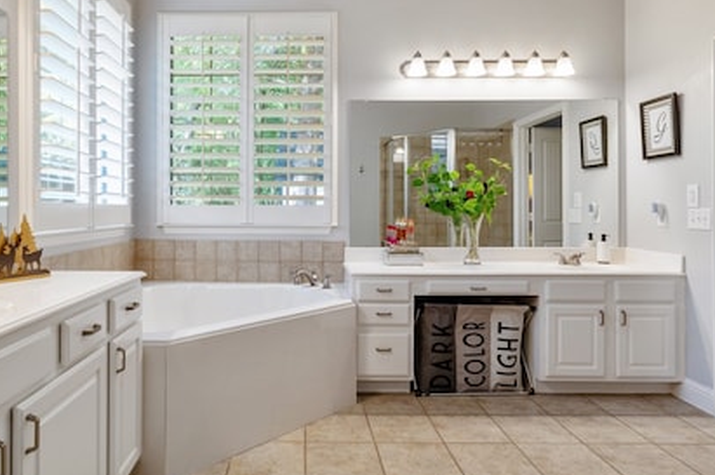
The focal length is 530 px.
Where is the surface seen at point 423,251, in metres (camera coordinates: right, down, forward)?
(0.44, 0.09, 3.77)

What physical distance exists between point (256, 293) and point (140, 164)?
47.2 inches

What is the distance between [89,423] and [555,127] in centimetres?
343

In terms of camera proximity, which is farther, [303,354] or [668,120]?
[668,120]

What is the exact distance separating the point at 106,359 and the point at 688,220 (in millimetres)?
3190

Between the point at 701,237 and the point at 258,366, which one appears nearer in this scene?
the point at 258,366

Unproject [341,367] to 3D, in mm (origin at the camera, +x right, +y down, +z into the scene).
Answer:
(-103, 727, 3069)

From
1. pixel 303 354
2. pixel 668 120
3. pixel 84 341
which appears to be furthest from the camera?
pixel 668 120

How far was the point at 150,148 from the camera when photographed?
11.5 ft

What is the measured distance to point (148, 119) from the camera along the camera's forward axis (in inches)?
137

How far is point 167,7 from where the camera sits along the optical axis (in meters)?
3.46

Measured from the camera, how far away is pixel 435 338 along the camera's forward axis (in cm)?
338

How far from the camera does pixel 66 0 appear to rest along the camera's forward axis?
92.7 inches

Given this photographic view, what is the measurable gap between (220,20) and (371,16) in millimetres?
1038

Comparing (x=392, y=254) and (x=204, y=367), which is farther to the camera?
(x=392, y=254)

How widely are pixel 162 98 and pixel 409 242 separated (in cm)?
195

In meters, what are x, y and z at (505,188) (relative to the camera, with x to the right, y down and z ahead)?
(0.99, -0.34, 3.79)

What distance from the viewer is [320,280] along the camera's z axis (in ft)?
12.0

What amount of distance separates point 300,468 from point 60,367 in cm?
131

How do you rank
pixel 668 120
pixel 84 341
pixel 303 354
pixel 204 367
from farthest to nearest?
pixel 668 120 → pixel 303 354 → pixel 204 367 → pixel 84 341

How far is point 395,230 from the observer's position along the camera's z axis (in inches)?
144

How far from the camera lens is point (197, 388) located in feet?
7.49

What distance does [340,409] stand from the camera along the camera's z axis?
306cm
